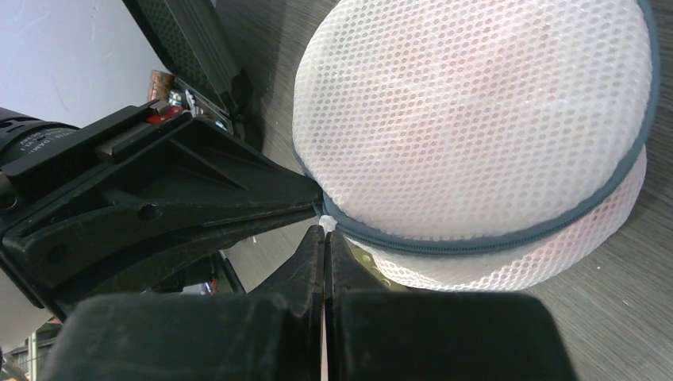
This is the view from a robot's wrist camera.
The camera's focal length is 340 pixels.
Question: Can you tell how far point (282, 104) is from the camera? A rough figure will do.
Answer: about 0.46 meters

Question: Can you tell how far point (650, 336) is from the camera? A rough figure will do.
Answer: about 0.19 meters

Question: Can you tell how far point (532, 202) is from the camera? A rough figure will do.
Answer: about 0.13 meters

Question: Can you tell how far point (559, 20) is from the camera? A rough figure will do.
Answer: about 0.13 meters

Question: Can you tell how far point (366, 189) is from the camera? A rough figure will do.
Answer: about 0.16 meters

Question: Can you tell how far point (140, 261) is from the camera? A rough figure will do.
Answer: about 0.15 meters

